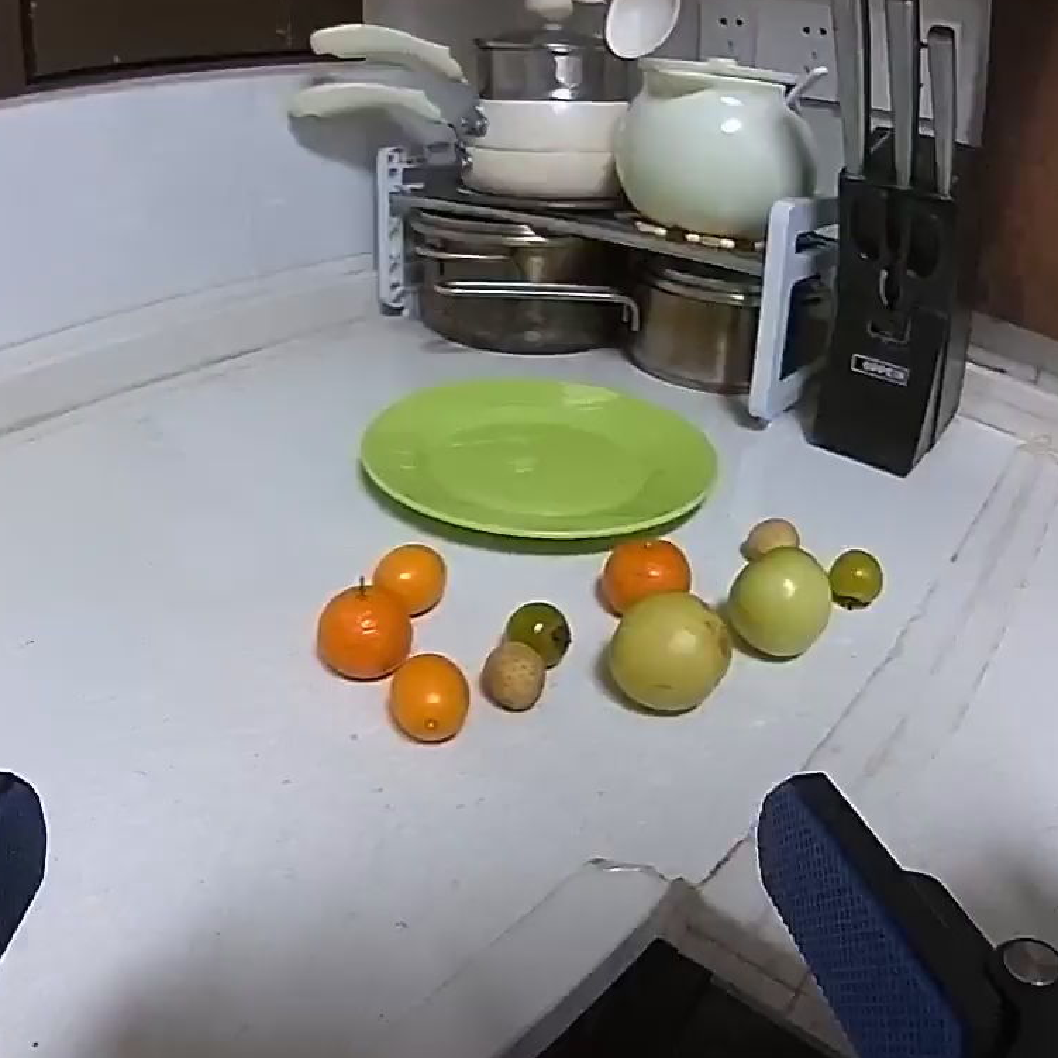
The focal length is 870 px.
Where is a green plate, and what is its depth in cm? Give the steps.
Position in the image: (500, 457)
Edges: (363, 441), (715, 476)
Apparent size = sqrt((715 - 363)^2 + (476 - 441)^2) = 354 px
Real size: about 21.8 cm
Distance from the camera = focal length * real size / apparent size = 870 * 21.8 / 354 = 53.6 cm
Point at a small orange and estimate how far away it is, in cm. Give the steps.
Position in the image: (359, 629)
Edges: (350, 678), (379, 587)
Apparent size = sqrt((379 - 350)^2 + (678 - 587)^2) = 96 px
Real size: about 4.1 cm
Distance from the camera = focal length * real size / apparent size = 870 * 4.1 / 96 = 37.2 cm
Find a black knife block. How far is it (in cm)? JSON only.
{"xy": [892, 374], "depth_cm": 51.7}
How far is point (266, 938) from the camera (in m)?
0.259
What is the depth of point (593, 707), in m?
0.353
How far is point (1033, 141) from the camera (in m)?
0.483
